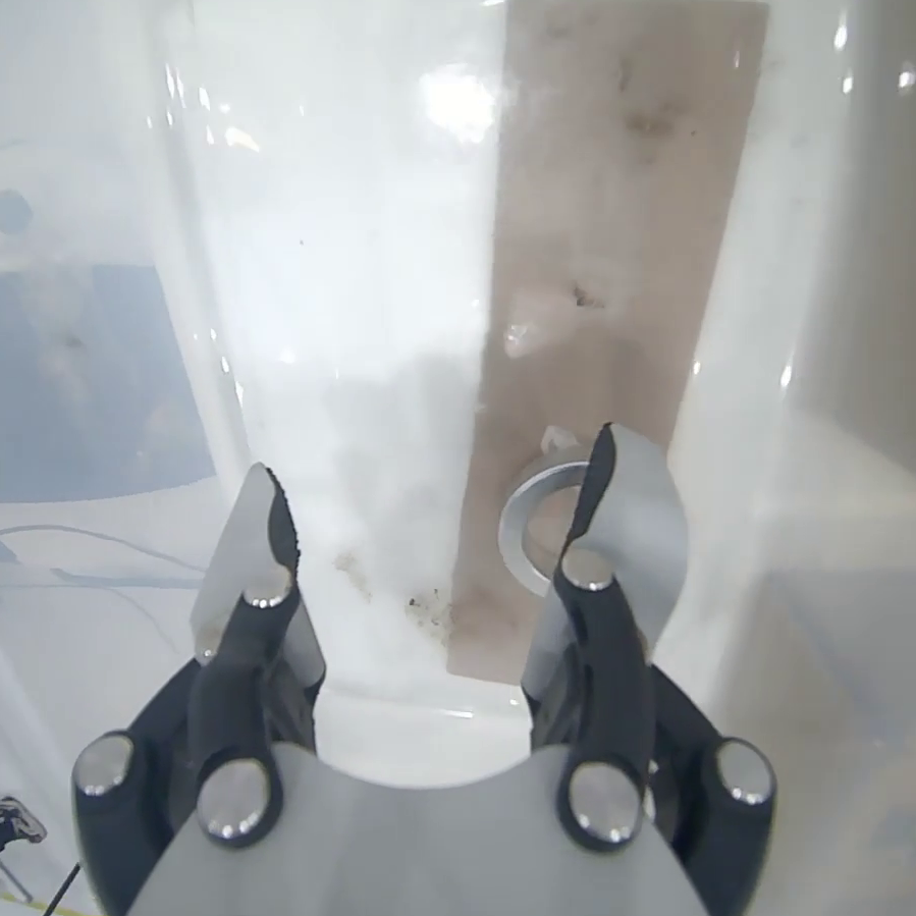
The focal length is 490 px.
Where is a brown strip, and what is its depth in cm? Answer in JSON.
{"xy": [613, 260], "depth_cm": 12.6}
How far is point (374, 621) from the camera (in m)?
0.20
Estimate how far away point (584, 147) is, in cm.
11.7
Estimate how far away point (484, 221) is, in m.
0.13
